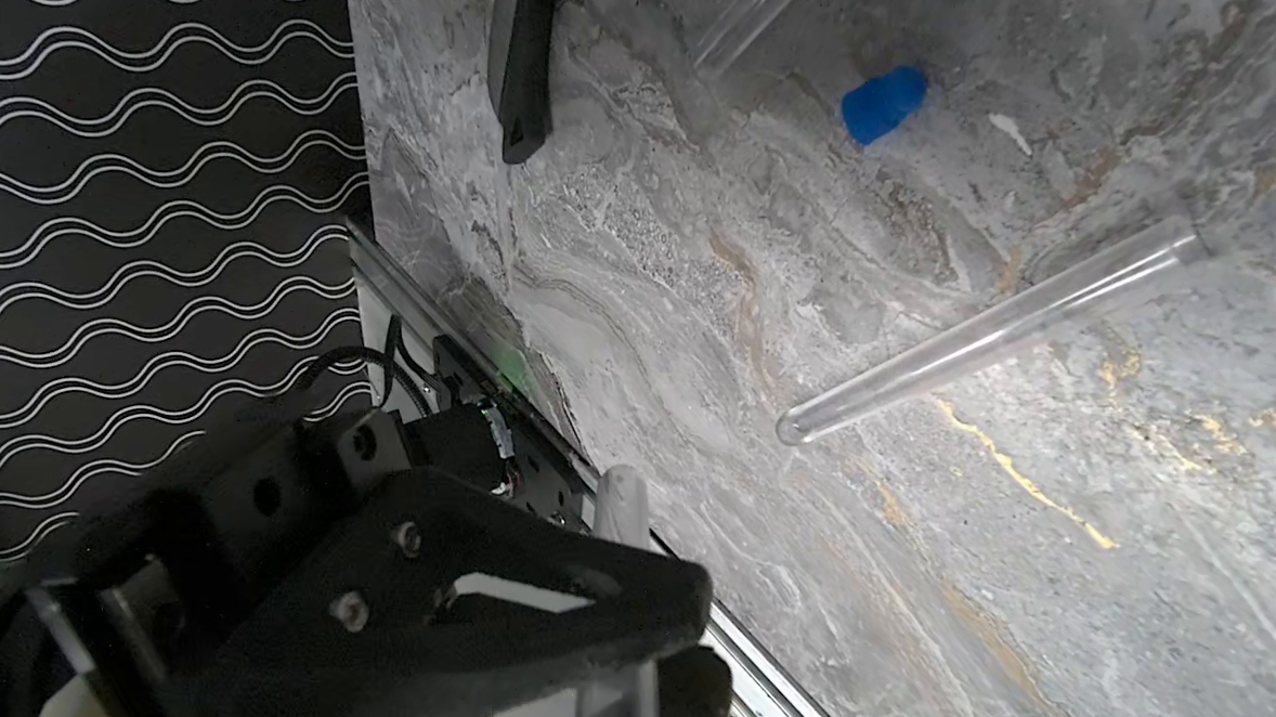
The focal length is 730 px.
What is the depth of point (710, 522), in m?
0.360
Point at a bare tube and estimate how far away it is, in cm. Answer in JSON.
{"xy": [1123, 273], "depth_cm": 18.1}
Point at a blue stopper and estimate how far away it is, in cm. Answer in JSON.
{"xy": [877, 102], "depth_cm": 21.4}
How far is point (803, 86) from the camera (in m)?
0.245
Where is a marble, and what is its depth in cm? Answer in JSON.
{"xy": [1116, 579], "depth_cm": 21.0}
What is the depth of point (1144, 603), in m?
0.206
